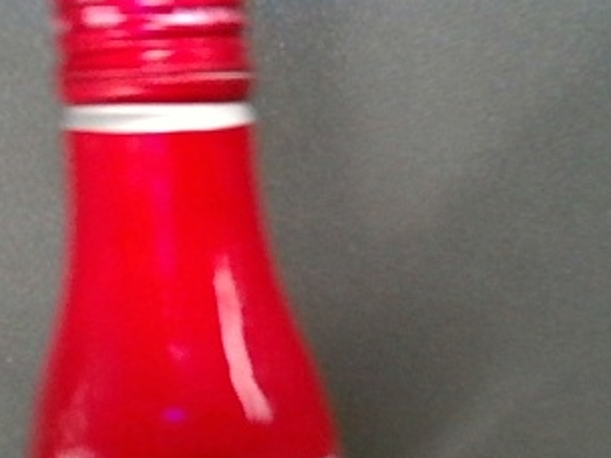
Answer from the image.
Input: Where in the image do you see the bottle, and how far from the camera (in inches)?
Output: (185, 442), 4.2in
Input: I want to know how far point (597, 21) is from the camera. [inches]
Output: The distance between the lens and point (597, 21) is 5.7in.
